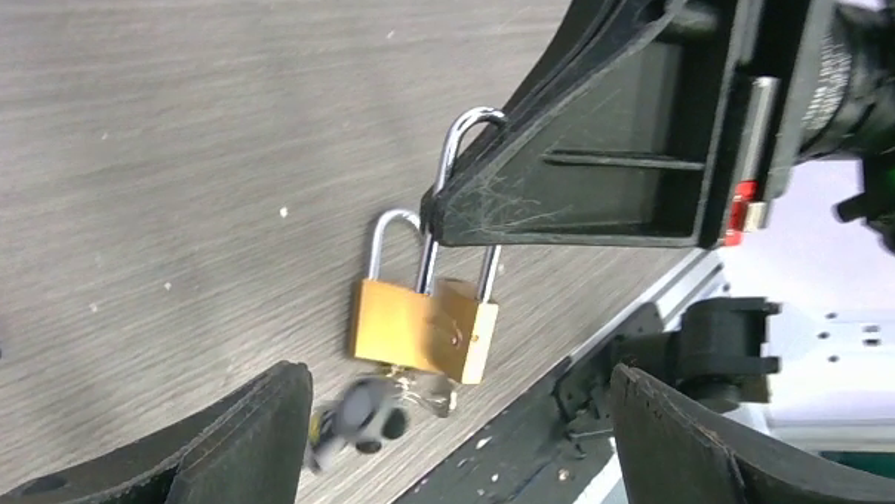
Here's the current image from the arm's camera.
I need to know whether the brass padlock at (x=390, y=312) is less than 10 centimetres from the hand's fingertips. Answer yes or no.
No.
